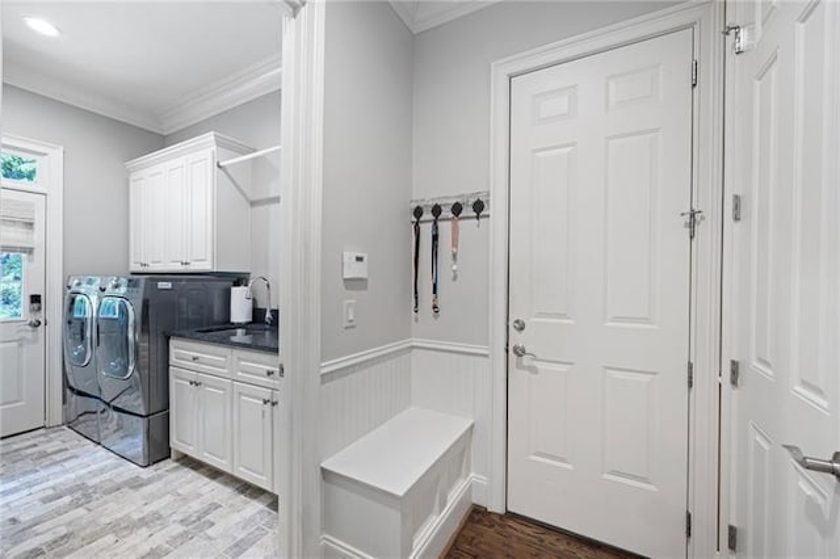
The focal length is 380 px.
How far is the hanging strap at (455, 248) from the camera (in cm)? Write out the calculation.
Endpoints: (455, 216), (454, 280)
Actual size ≈ 35.2 cm
Size in pixels = sqrt((455 - 454)^2 + (280 - 216)^2) = 64 px
Depth = focal length * actual size / size in pixels = 380 * 35.2 / 64 = 209.0 cm
